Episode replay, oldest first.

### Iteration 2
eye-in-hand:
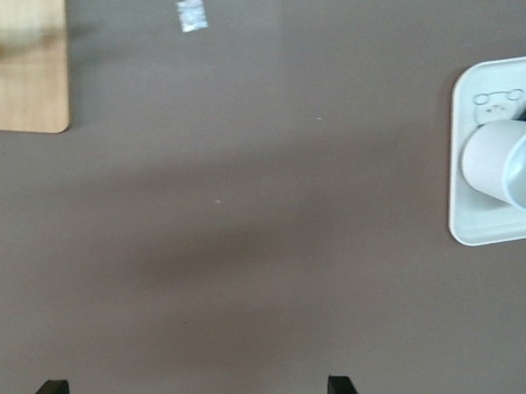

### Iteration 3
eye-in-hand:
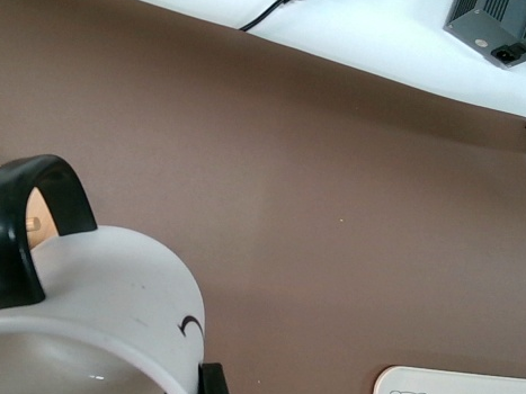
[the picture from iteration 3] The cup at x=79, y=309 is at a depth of 11.5 cm.
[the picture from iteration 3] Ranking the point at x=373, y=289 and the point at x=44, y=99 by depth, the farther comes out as the point at x=373, y=289.
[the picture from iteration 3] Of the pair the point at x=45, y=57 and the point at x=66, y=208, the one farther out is the point at x=45, y=57.
